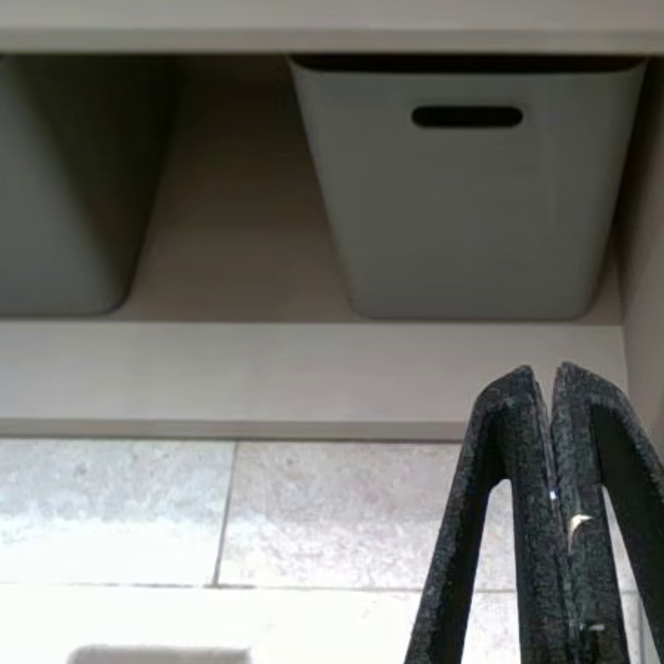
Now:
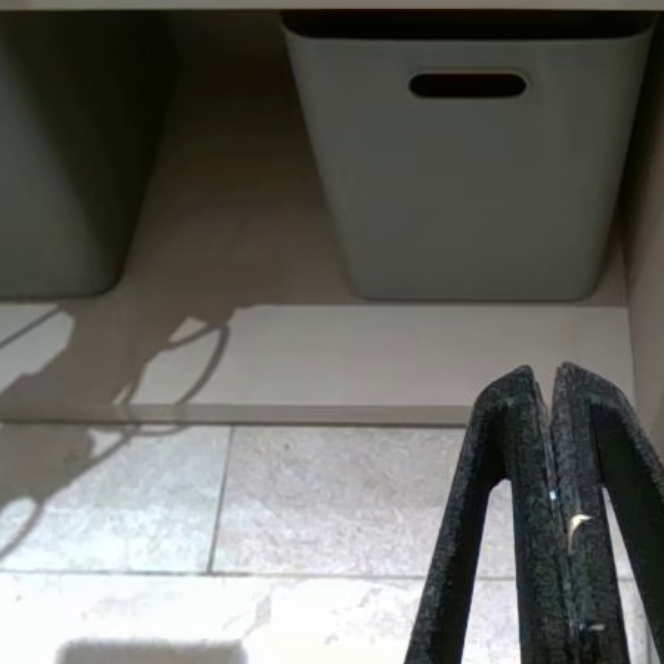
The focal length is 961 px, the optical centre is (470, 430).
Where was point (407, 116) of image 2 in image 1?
[409, 144]
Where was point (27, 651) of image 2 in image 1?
[37, 659]
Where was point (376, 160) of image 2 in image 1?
[378, 185]
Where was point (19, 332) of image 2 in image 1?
[30, 348]
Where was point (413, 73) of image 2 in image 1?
[415, 104]
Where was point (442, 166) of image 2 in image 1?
[442, 191]
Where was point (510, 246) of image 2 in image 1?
[508, 267]
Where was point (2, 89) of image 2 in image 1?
[15, 118]
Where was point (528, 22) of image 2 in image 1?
[526, 56]
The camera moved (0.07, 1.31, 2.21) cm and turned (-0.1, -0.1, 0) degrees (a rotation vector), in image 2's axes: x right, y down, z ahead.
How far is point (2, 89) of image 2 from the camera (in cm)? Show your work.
In image 1: (15, 118)
Lens distortion: too large to triangulate
Estimated depth: about 68.1 cm
